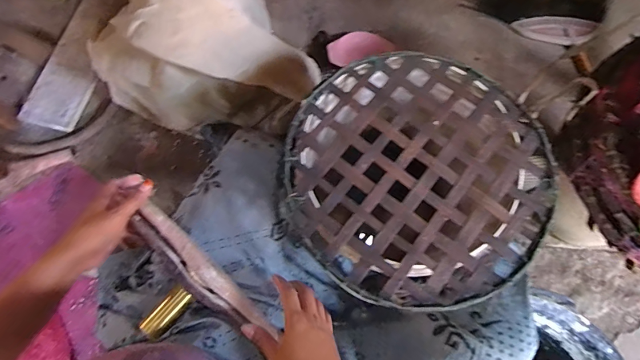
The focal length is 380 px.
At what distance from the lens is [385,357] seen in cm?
53.6

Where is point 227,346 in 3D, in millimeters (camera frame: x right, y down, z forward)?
(-113, 205, 471)

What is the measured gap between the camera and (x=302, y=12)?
103.3 centimetres

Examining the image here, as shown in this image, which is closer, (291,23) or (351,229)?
(351,229)

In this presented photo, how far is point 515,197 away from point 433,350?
0.23m

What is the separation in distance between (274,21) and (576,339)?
97.7 centimetres

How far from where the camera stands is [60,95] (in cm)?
88.2

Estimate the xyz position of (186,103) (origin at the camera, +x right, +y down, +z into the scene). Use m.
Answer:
(-0.258, -0.148, 0.740)

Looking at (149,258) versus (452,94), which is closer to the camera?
(452,94)

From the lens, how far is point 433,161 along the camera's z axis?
0.52 meters

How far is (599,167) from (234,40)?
58.7cm

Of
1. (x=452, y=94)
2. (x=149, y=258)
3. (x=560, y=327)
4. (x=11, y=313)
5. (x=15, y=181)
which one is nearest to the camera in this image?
(x=11, y=313)

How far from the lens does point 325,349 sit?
0.43 m

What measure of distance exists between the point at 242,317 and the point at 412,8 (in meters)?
0.93

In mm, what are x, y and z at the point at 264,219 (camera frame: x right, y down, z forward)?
(-84, 59, 576)

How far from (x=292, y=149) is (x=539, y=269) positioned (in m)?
0.70

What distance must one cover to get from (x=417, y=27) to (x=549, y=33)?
1.096 ft

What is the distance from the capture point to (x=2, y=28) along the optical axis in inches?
37.72

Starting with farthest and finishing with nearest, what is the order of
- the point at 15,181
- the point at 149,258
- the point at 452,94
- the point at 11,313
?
the point at 15,181 → the point at 149,258 → the point at 452,94 → the point at 11,313

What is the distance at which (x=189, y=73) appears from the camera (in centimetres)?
65.4

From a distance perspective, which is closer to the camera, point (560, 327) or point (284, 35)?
point (560, 327)

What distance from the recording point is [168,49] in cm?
58.0

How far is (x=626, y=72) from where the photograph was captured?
580 mm
